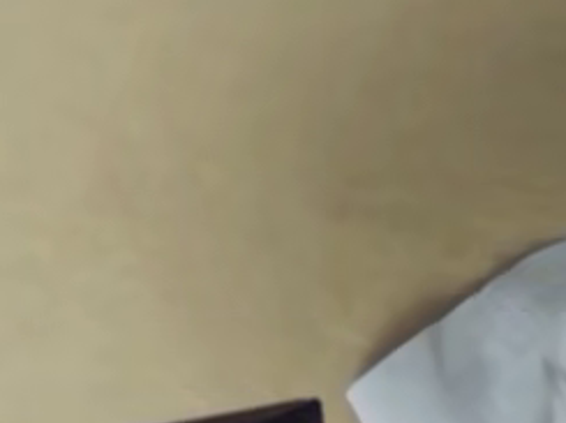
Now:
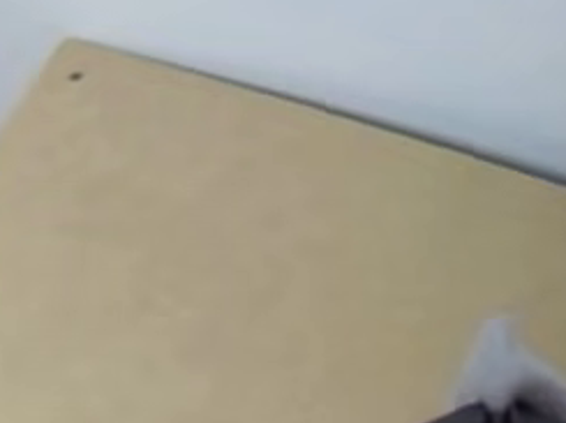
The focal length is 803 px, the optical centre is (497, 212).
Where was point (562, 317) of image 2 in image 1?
[498, 29]
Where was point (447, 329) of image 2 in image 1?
[292, 76]
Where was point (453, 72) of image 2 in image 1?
out of view
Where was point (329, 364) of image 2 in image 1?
[86, 179]
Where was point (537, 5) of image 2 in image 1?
out of view
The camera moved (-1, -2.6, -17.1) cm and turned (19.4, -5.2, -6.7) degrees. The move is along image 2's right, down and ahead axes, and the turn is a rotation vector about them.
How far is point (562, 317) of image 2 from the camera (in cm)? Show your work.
Match in image 1: (498, 29)
Lens distortion: small
With the camera's turn undone = (498, 29) rotated by (-19.4, 5.2, 6.7) degrees = (576, 309)
Parallax in x = 576 - 562 = 14 px
Pixels from centre = 576 - 497 = 79 px
Depth = (focal length * move right - pixels from centre * move ahead) / parallax = (803 * (-1) - 79 * (-17.1)) / 14 = (-803 - (-1350.9)) / 14 = 547.9 / 14 = 39.1 cm
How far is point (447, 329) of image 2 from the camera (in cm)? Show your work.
Match in image 1: (292, 76)
Lens distortion: too large to triangulate
Depth by eye ~ 37.6 cm
